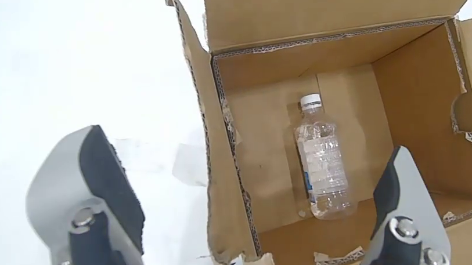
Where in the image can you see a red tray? There isn't a red tray in this view.
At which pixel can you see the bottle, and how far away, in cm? x=323, y=169, 40.0 centimetres
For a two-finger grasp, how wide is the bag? I don't see any bag in this image.
